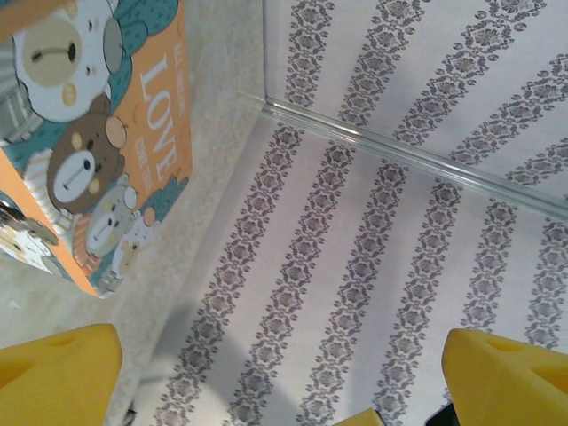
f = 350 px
> how far away is the orange rectangular bear-printed tin at <132, 151> from the camera in this shot
[centimeters]
19.7
> how far away is the spot at pixel <118, 205> from the camera in this shot
[centimeters]
20.3
> how far away is the spot at pixel <311, 67> from the camera in this shot
[centimeters]
70.6
> how far away is the spot at pixel <151, 210> from the camera in this shot
[centimeters]
24.9
> how far away is the spot at pixel <140, 201> from the camera in this shot
[centimeters]
22.9
> how far away is the spot at pixel <61, 18> from the camera in this shot
[centimeters]
12.1
> Is the spot at pixel <234, 187> at a shallower depth than the spot at pixel <457, 90>?
No.
